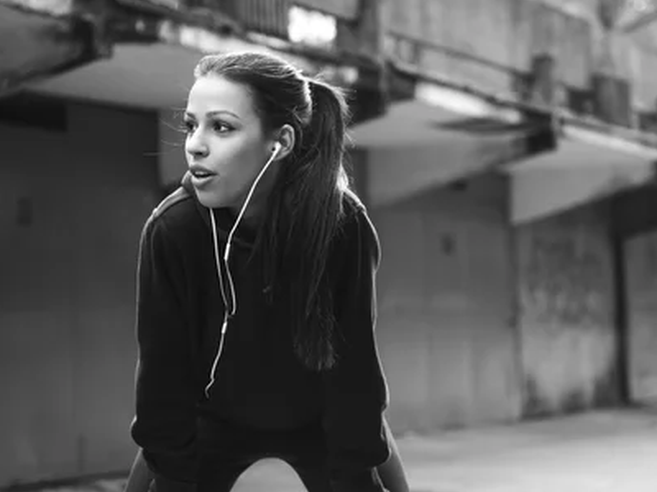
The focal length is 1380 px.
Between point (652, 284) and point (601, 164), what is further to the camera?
point (652, 284)

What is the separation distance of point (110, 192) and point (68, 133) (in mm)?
547

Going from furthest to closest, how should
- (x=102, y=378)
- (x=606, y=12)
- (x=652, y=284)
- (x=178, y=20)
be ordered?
(x=606, y=12) > (x=652, y=284) > (x=102, y=378) > (x=178, y=20)

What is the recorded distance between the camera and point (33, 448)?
29.0ft

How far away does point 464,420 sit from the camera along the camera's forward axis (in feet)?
43.3

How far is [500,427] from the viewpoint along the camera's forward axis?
13.3 meters

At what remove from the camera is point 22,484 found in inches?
345

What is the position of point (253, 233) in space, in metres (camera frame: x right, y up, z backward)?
(-0.14, 0.02, -2.60)

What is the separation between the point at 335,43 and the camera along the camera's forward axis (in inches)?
398

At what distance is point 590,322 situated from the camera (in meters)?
15.4

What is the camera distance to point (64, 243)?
9134 mm

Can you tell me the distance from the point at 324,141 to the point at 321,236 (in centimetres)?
21

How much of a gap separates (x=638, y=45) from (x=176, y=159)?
7.13 metres

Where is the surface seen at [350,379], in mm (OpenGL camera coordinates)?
(41, -249, -2562)

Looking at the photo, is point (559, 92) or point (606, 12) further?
point (606, 12)

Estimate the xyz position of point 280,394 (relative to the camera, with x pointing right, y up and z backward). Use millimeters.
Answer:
(-91, -279, -2596)

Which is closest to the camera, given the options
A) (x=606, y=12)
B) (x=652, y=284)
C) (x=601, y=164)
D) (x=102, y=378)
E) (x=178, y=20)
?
(x=178, y=20)

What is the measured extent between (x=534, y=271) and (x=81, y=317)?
6.43m

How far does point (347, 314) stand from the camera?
2553mm

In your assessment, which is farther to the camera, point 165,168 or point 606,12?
point 606,12

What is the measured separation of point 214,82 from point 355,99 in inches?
288

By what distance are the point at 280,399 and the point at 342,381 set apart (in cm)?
13

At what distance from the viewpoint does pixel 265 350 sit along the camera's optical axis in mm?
2595
